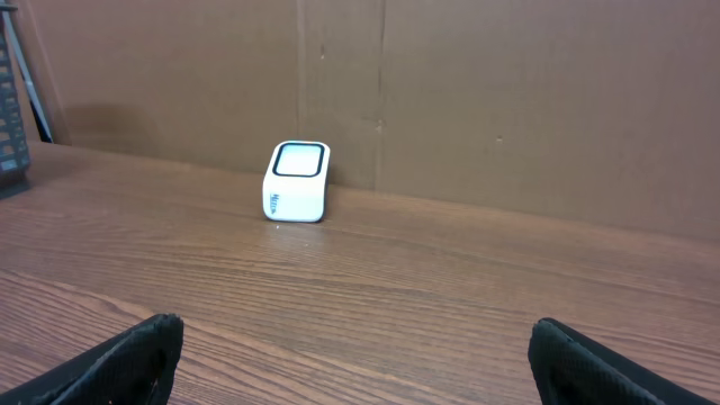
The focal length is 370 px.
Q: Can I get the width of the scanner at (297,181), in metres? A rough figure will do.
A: roughly 0.09 metres
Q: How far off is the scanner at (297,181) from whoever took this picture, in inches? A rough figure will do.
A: Somewhere near 21 inches.
